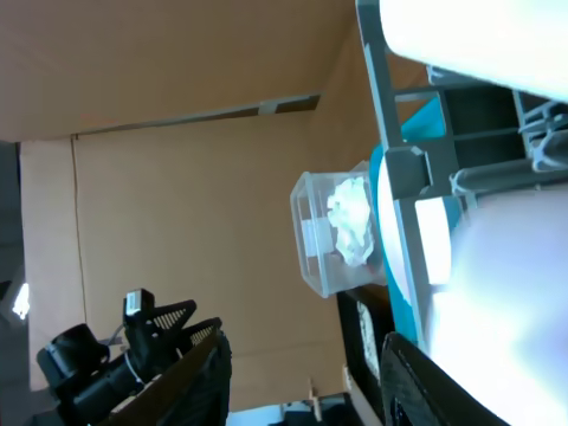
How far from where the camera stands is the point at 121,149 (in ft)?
3.505

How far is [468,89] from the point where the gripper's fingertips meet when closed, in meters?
0.199

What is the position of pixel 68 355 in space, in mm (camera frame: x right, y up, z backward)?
(-290, -192, -530)

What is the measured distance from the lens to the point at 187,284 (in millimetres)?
1046

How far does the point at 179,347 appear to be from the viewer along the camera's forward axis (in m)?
0.582

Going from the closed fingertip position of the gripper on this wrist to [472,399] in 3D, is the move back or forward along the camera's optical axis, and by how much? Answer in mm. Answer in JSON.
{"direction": "back", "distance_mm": 35}

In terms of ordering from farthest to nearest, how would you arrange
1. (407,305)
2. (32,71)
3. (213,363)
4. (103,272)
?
(103,272) > (32,71) > (407,305) > (213,363)

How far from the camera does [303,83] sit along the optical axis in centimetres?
84.2

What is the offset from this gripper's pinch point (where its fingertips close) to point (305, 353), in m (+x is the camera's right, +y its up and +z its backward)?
(0.057, -0.351, -0.960)

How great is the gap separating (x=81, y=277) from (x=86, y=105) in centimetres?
45.0

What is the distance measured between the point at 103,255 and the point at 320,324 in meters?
0.610

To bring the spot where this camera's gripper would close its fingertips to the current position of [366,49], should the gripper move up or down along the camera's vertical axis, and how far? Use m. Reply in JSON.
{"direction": "up", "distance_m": 0.133}

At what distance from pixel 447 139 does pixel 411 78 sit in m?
0.214

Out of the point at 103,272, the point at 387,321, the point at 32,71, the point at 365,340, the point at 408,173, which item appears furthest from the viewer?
the point at 103,272

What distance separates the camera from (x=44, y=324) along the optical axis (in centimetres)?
100.0

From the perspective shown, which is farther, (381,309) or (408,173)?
(381,309)

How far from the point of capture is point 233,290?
105.7cm

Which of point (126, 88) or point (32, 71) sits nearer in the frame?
point (32, 71)

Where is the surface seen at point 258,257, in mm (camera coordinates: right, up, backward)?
(-68, -123, -1073)

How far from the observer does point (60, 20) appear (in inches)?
20.34

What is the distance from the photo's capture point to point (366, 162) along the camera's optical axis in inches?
22.12

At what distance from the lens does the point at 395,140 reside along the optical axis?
217 mm

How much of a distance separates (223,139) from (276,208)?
247 millimetres

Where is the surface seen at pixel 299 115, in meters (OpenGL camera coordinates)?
(0.049, 0.287, -1.128)

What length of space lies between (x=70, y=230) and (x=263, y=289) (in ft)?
1.745

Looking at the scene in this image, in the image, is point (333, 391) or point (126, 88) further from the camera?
point (333, 391)

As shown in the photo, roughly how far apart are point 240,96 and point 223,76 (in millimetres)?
135
